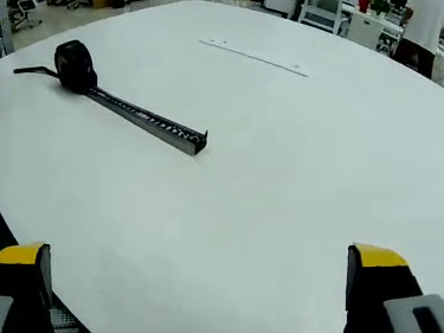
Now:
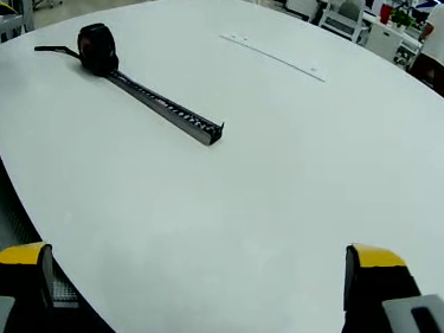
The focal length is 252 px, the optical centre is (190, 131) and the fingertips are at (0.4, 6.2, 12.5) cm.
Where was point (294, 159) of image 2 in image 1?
[283, 160]
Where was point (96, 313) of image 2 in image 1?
out of view
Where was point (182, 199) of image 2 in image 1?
[172, 213]
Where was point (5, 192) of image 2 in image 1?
out of view
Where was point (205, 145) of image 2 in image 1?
[190, 155]
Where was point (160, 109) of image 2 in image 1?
[142, 122]
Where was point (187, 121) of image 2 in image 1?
[170, 132]
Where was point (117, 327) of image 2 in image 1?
out of view
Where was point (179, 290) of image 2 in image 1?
[176, 305]
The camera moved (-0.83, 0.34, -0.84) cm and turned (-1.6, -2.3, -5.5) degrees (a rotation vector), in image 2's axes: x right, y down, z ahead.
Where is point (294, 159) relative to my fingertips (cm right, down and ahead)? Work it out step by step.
Match in image 1: (283, 160)
Lens distortion: small
Without the rotation = (283, 160) rotated by (1.6, 2.3, 5.5) degrees = (291, 163)
Disparity in y = 163 - 159 = 4 px, too small to triangulate
Depth by eye: about 32.3 cm
Right of the camera: about 14.2 cm
Down from the camera: about 3.9 cm
From the fingertips = (right, down, depth) - fingertips = (14.2, 3.9, 32.3) - (0.4, 6.2, 12.5) = (13.8, -2.3, 19.8) cm
Would the fingertips close on that exact spot? no
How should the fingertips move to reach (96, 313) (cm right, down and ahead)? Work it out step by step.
Match in image 1: out of view, so can't triangulate
Depth by eye: about 15.8 cm
Right of the camera: about -7.9 cm
Down from the camera: about 15.2 cm
From the fingertips = (right, down, depth) - fingertips = (-7.9, 15.2, 15.8) - (0.4, 6.2, 12.5) = (-8.3, 9.0, 3.3) cm
Would the fingertips close on that exact spot? no
